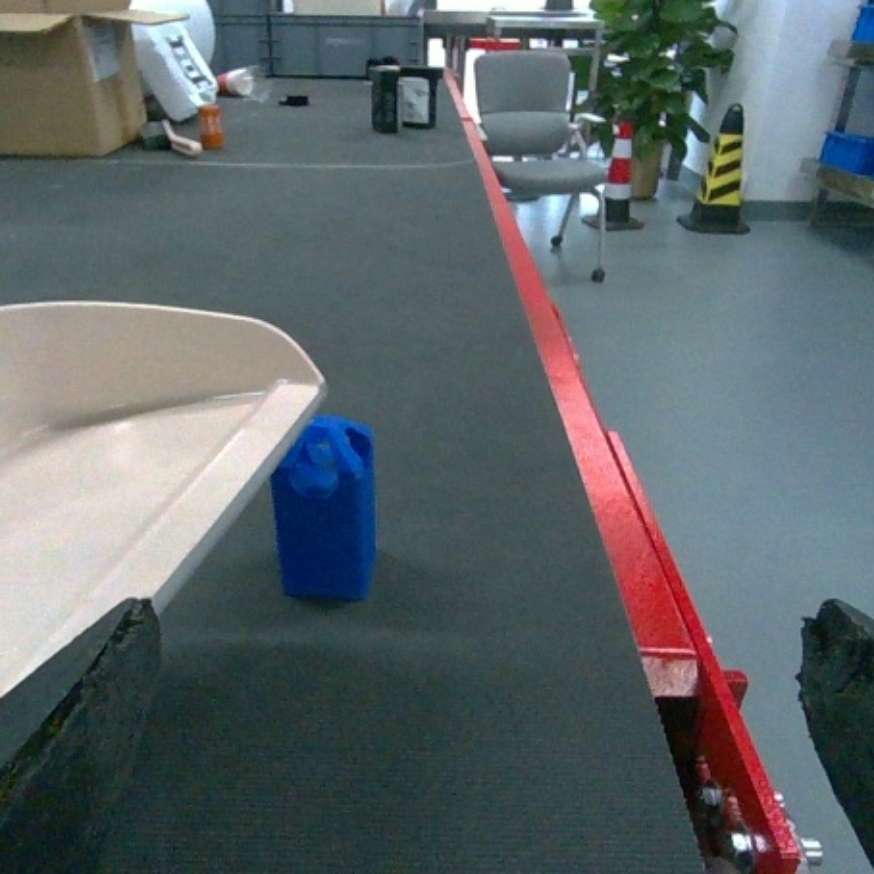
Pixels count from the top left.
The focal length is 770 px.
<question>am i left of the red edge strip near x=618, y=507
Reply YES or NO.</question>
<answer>YES</answer>
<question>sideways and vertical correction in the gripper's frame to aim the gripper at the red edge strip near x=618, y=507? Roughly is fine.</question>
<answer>right: 13 cm and down: 22 cm</answer>
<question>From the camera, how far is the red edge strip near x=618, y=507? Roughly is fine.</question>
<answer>49 cm</answer>
